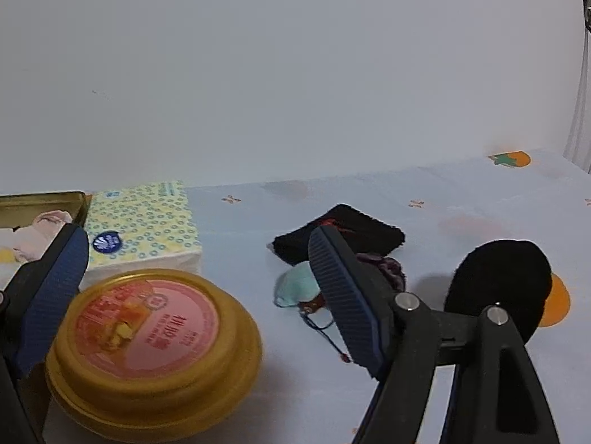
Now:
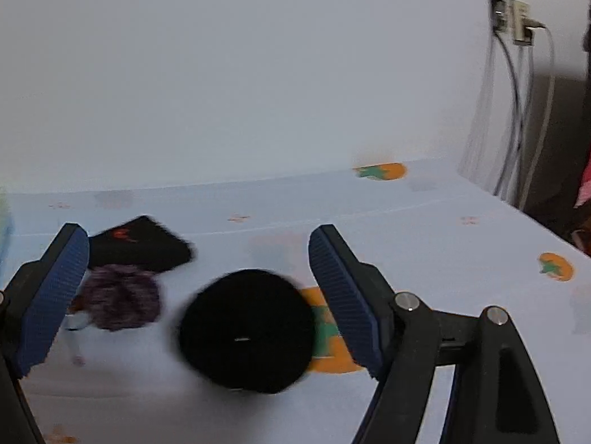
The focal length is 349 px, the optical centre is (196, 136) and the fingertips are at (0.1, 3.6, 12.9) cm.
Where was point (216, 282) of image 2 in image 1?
[467, 256]
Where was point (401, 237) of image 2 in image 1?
[549, 216]
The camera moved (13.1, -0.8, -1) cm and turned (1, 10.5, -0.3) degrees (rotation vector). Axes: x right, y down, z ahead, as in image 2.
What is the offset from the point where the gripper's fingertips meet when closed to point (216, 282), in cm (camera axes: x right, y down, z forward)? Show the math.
Same point in image 1: (467, 256)
Lens distortion: too large to triangulate
Depth by eye ≈ 19.3 cm
Right of the camera ≈ 1.2 cm
Down from the camera ≈ 8.6 cm
Offset = (right, down, depth) - fingertips = (1.2, 8.6, 19.3) - (0.1, 3.6, 12.9) = (1.1, 5.0, 6.4) cm
Is that point where the fingertips would close? no
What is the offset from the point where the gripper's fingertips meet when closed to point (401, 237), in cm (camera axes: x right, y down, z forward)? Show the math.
Same point in image 1: (549, 216)
Lens distortion: too large to triangulate
Depth by eye ≈ 29.2 cm
Right of the camera ≈ 20.4 cm
Down from the camera ≈ 10.0 cm
Offset = (right, down, depth) - fingertips = (20.4, 10.0, 29.2) - (0.1, 3.6, 12.9) = (20.3, 6.4, 16.3) cm
Is that point where the fingertips would close? no
